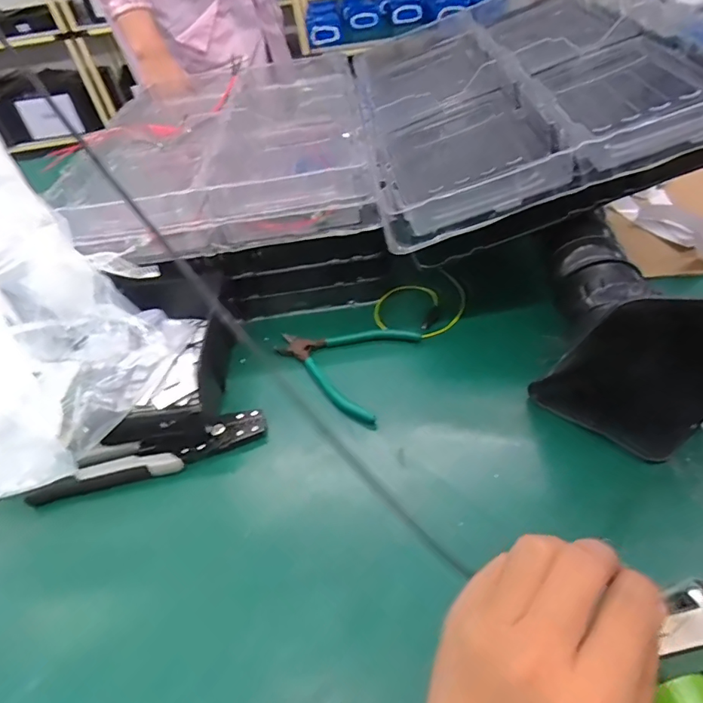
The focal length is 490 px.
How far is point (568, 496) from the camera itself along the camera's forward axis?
39.6 centimetres

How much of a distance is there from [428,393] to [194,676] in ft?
0.912

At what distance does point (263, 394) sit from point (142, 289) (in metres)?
0.184

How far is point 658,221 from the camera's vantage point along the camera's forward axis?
1.956 feet

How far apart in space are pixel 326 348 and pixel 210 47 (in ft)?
2.922

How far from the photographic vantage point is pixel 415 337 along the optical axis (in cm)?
50.8

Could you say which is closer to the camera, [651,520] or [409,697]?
[409,697]

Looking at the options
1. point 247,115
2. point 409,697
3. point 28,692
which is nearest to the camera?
point 409,697

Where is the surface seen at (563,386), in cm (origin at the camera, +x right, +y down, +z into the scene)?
(18.8, 2.9, 43.5)

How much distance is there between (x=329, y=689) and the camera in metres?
0.320

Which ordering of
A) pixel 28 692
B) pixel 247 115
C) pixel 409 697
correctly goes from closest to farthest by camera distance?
pixel 409 697 < pixel 28 692 < pixel 247 115

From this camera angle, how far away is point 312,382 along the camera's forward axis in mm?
492

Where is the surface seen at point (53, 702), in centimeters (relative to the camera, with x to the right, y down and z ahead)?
(-18.7, 21.8, 34.2)

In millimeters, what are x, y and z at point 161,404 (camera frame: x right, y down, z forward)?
(-172, 46, 459)

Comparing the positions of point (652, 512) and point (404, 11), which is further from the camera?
point (404, 11)

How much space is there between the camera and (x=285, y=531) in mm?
396

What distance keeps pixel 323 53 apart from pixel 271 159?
3.860ft

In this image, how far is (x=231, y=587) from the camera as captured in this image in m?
0.373

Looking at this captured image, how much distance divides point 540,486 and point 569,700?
0.230 m

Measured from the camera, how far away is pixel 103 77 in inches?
88.74

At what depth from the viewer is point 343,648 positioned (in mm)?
334

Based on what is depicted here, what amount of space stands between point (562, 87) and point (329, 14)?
1.635 m

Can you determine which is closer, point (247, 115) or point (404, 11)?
point (247, 115)
